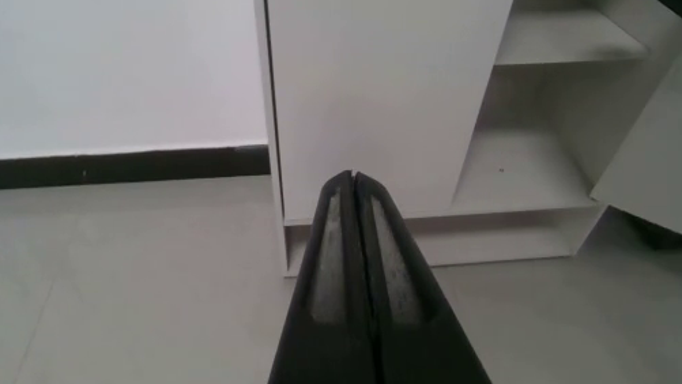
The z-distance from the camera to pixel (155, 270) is 64.4 cm.
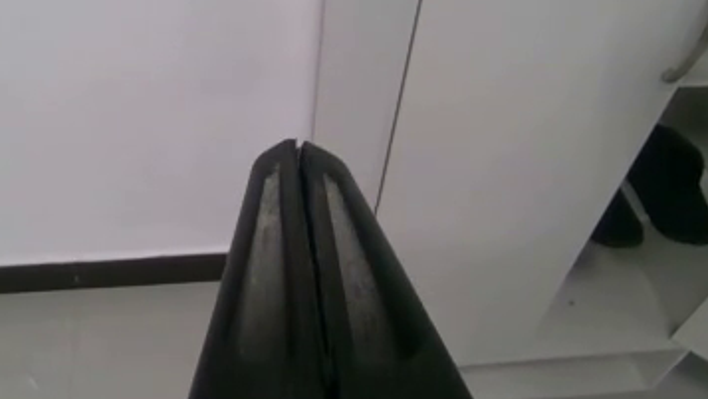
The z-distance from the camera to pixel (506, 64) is 47.2 cm.
